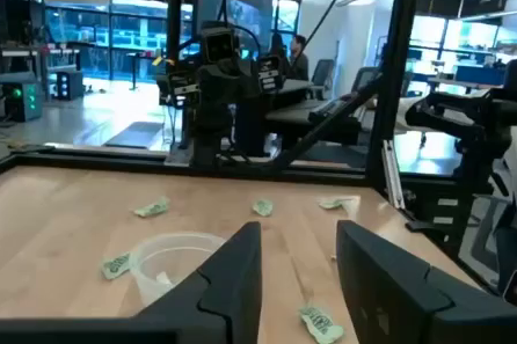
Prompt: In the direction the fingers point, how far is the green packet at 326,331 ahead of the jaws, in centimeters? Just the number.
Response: 18.4

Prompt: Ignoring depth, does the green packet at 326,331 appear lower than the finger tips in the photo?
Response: yes

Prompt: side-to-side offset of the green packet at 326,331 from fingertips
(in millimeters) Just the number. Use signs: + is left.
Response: -51

